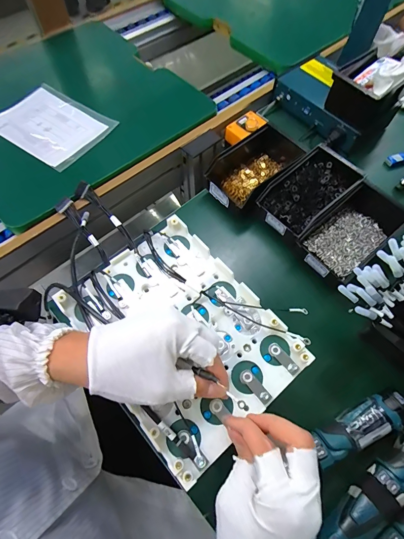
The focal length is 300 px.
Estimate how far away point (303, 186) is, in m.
0.52
